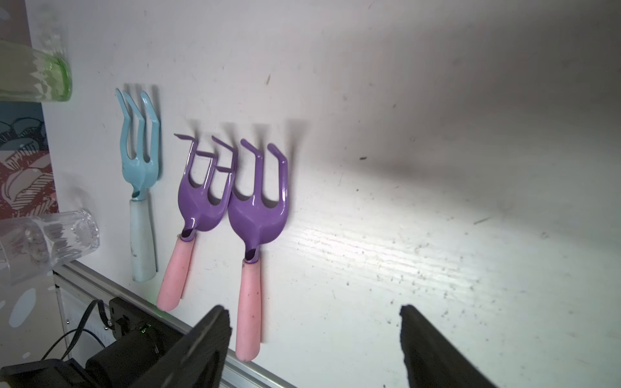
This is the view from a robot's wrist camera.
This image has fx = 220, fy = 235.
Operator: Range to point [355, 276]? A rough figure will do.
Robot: 18 centimetres
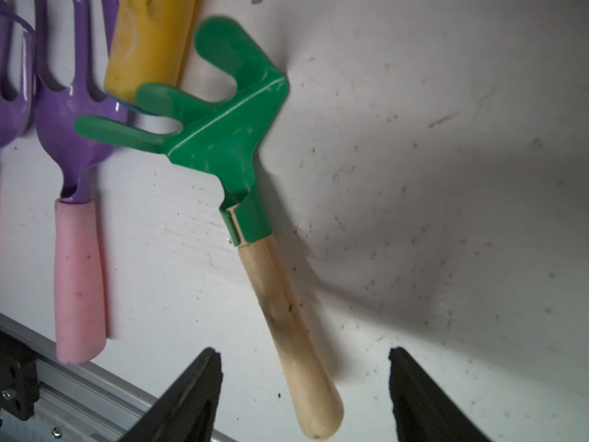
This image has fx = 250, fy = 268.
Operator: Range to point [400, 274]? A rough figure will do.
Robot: 11 centimetres
